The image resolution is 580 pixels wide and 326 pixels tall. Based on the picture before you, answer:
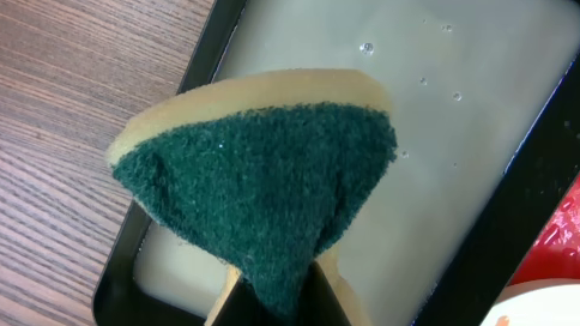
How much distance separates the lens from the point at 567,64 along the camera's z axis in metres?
0.209

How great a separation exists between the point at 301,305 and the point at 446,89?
170mm

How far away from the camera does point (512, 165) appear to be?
0.724 feet

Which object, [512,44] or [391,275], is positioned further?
[391,275]

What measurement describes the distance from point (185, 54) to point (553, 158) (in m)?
0.199

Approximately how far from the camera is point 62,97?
211 mm

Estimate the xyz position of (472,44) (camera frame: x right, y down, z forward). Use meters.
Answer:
(0.098, -0.063, 0.206)

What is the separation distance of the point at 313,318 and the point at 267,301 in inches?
0.53

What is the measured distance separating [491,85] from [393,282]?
0.127 metres

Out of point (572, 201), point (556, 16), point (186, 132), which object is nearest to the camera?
point (186, 132)

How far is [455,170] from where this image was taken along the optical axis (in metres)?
0.223

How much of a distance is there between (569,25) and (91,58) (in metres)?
0.257

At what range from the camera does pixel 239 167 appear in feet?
0.235

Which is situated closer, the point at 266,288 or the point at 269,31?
the point at 266,288

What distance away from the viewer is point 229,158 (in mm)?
71

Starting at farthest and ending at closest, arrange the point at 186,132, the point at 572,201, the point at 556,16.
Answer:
1. the point at 572,201
2. the point at 556,16
3. the point at 186,132

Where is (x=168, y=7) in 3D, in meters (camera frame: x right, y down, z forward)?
(-0.064, -0.082, 0.200)

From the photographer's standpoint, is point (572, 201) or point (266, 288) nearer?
point (266, 288)

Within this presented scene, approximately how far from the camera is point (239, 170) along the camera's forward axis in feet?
0.236

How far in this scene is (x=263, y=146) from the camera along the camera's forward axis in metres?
0.071

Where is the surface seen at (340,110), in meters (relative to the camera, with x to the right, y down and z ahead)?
(0.009, -0.010, 0.071)

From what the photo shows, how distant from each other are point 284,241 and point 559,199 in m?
0.173

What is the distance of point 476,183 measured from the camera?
8.87 inches
